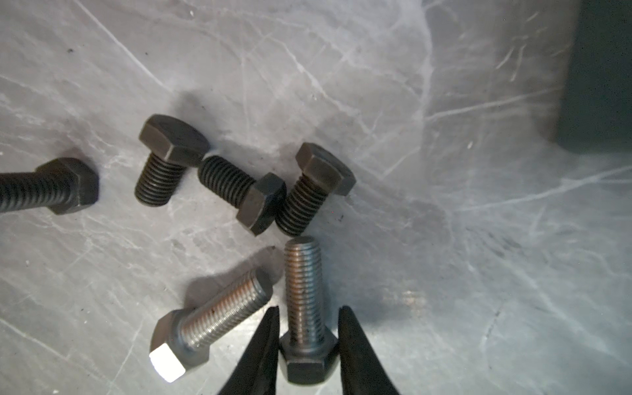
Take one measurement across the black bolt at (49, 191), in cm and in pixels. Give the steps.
Physical span ~ 1.9 cm
Endpoints: (49, 161), (49, 208)
Apparent span = 208 - 161 = 47 px
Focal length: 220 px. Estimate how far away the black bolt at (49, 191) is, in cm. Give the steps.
Depth = focal length * physical span / apparent span = 220 * 1.9 / 47 = 8.9 cm
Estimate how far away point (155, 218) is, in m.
0.11
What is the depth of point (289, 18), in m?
0.09
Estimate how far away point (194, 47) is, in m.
0.10
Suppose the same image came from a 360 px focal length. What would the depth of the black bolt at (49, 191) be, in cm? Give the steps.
Depth = focal length * physical span / apparent span = 360 * 1.9 / 47 = 14.6 cm
